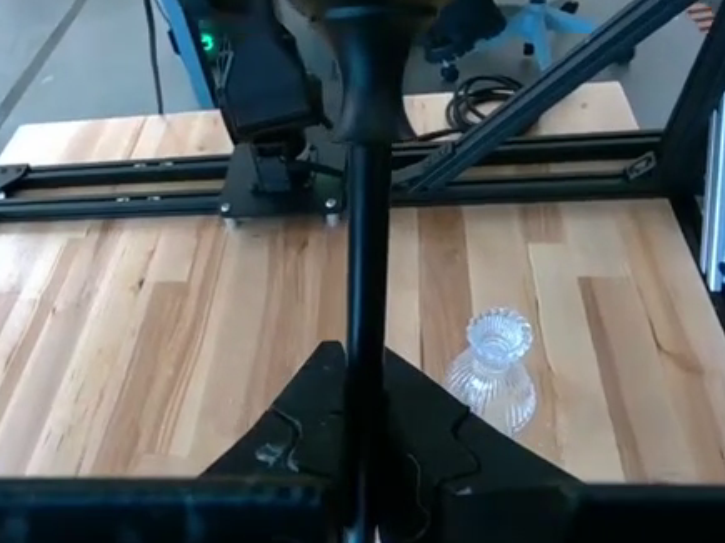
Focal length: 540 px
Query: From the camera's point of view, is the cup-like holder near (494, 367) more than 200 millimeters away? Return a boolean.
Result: True
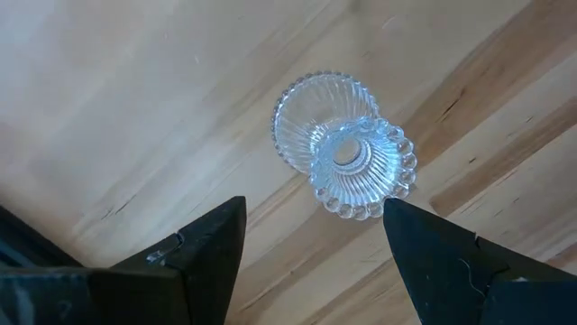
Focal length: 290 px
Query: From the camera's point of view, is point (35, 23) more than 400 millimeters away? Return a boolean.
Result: False
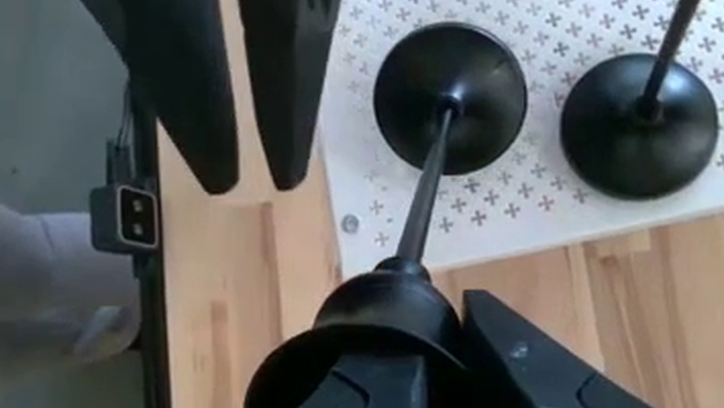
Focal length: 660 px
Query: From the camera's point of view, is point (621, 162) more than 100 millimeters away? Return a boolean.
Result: True
